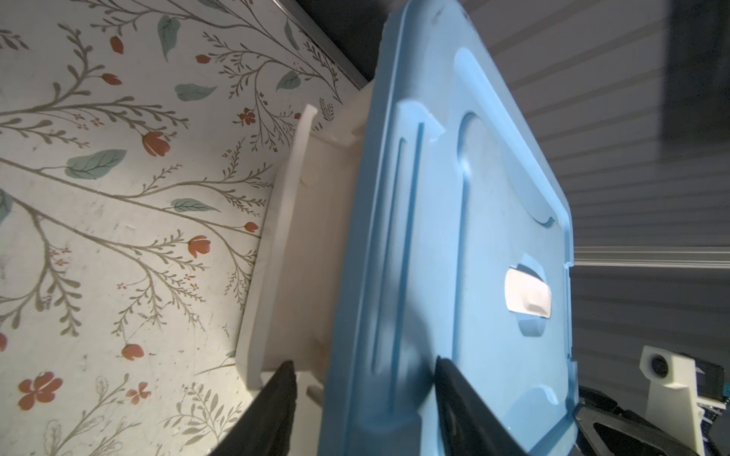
(1) Estimate the distance between the camera and the white latch at column 528, row 293.
a. 19.2 cm
b. 11.8 cm
c. 31.2 cm
Solution: a
(2) What is the Euclidean distance between the spot at column 144, row 179 and the white latch at column 528, row 293?
a. 58.6 cm
b. 28.7 cm
c. 6.9 cm
d. 14.1 cm
Solution: b
(3) For this image, determine the depth of the spot at column 476, row 227.
a. 8.2 cm
b. 13.5 cm
Solution: b
(4) Quick one: depth of the blue lid at column 473, row 220?
a. 6.8 cm
b. 52.0 cm
c. 13.4 cm
d. 26.4 cm
Solution: c
(5) Distance between the blue lid at column 473, row 220 and the spot at column 618, row 119 please
a. 74.5 cm
b. 36.2 cm
Solution: b
(6) When you look at this photo, can you tell me which of the two, the spot at column 618, row 119 or the spot at column 143, row 53, is positioned farther away from the camera that took it?
a. the spot at column 143, row 53
b. the spot at column 618, row 119
Solution: b
